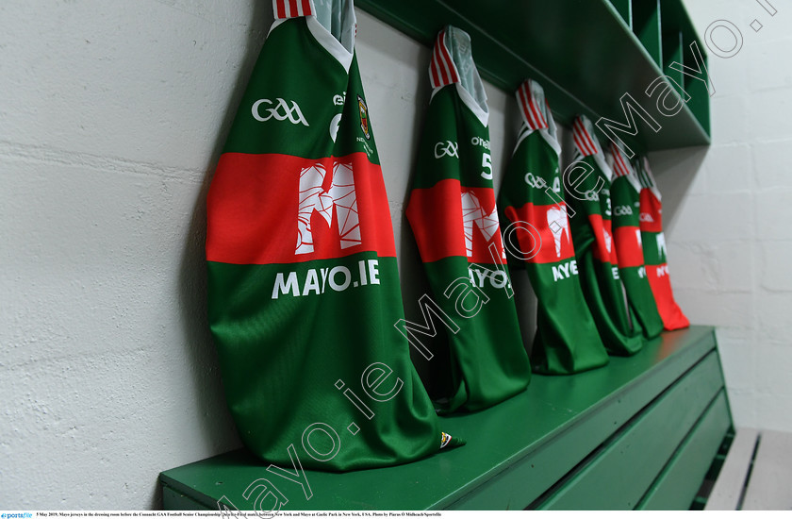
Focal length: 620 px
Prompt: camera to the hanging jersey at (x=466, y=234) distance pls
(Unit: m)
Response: 1.29 meters

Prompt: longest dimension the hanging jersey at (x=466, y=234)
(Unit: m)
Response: 0.78 meters

